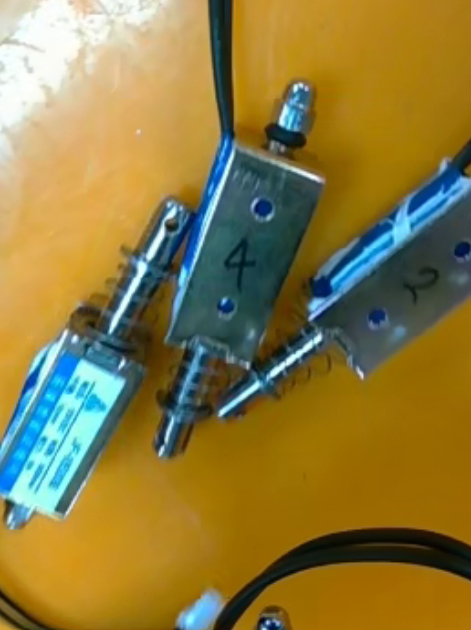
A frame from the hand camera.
From the lens, point (26, 183) is about 11.0 centimetres away.
Of point (345, 618) and point (39, 453), the one sitting further away is point (345, 618).
The estimated depth of point (336, 218) from the camera is 11.3 centimetres.
Of the two, point (267, 22) and point (251, 493), the farther is point (251, 493).
As far as I can tell, point (331, 99) is 10.8 centimetres from the camera.
Measured in 3D, the distance from point (267, 22) to point (251, 493) is 7.7 centimetres.
